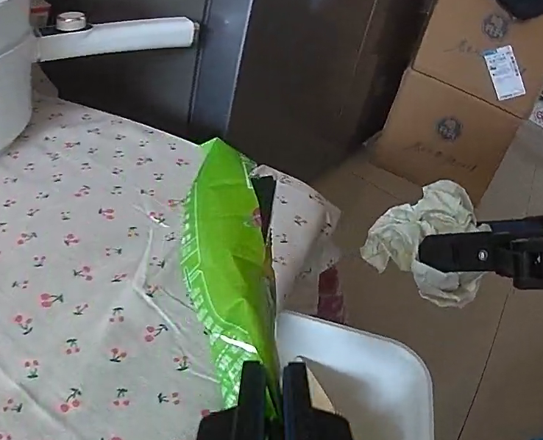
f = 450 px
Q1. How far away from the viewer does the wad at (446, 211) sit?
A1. 24.4 cm

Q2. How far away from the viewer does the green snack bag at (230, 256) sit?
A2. 13.8 cm

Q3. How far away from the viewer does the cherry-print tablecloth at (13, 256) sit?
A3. 32.2 cm

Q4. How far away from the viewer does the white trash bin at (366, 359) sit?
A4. 41.0 cm

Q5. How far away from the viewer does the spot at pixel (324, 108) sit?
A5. 88.1 cm

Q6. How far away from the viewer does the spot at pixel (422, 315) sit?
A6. 81.4 cm

